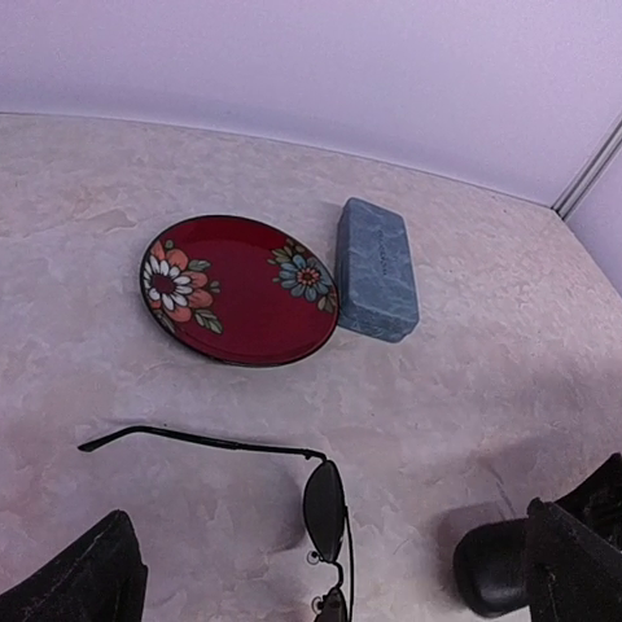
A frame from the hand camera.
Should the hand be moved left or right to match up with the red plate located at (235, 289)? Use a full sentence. Compared with the jaws, the red plate located at (235, 289) is off to the left.
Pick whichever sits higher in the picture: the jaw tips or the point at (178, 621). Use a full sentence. In the picture, the jaw tips appear higher than the point at (178, 621).
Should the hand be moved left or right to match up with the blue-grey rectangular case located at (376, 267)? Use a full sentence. Compared with the jaws, the blue-grey rectangular case located at (376, 267) is off to the right.
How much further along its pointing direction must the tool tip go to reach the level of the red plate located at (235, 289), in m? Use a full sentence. In the gripper's forward direction, the gap from the tips to the red plate located at (235, 289) measures 0.267 m.
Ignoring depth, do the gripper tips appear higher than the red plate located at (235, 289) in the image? No.
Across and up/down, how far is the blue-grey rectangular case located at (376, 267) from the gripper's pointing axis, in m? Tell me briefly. Shift 0.044 m right and 0.054 m down.
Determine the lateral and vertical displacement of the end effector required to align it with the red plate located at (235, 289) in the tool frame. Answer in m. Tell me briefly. The gripper should go 0.072 m left and 0.055 m down.
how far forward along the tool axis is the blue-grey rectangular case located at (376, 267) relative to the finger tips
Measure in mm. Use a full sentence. The approach-axis offset between the TCP and the blue-grey rectangular case located at (376, 267) is 313 mm.
